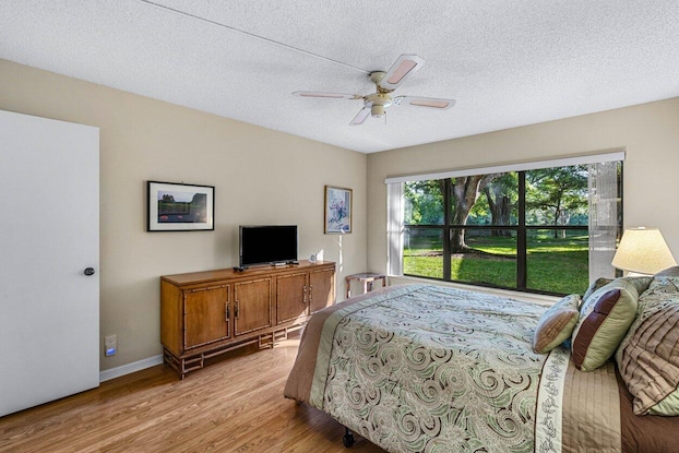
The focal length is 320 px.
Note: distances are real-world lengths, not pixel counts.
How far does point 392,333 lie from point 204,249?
2.29 meters

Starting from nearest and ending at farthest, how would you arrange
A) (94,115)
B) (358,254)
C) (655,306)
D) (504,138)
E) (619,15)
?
(655,306), (619,15), (94,115), (504,138), (358,254)

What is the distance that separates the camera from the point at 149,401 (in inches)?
96.2

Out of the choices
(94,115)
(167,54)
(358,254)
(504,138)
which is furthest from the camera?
(358,254)

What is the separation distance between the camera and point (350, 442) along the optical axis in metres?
1.98

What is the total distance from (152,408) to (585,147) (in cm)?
462

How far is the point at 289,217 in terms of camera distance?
165 inches

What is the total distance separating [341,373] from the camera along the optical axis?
6.68ft

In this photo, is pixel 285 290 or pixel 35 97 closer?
pixel 35 97

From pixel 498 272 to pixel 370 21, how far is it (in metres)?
3.94

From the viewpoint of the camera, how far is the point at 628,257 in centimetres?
260

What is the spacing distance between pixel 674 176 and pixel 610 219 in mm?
595

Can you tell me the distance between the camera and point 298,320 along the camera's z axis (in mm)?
3711

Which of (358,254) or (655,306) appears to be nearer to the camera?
(655,306)

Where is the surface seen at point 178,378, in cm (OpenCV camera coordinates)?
(-141, 133, 281)

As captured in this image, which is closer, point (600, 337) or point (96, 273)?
point (600, 337)

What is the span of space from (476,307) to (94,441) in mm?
2734

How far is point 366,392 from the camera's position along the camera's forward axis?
74.6 inches

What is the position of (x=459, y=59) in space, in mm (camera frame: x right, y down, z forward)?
(835, -1167, 2244)

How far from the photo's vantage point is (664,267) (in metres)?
2.41

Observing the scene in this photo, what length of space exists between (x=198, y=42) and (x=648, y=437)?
2.94 metres

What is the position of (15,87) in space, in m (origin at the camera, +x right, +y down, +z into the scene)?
(-2.38, -1.02, 2.37)

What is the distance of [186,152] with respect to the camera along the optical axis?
10.6 feet
